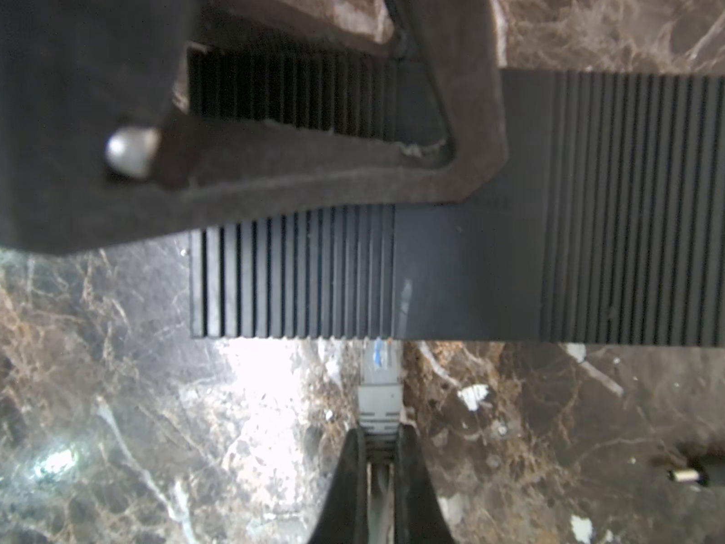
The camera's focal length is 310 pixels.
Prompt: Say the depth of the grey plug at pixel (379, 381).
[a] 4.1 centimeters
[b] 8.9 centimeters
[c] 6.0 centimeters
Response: b

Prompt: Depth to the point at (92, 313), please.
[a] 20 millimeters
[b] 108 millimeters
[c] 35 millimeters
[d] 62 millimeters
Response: b

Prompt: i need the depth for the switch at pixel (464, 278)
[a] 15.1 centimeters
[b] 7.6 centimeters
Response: b

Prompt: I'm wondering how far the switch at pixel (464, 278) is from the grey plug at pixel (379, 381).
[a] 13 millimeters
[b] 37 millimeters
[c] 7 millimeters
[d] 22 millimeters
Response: b

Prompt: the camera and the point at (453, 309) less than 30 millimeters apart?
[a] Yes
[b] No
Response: b

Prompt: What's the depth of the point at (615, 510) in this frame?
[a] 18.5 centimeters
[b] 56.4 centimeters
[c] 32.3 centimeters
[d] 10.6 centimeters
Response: d

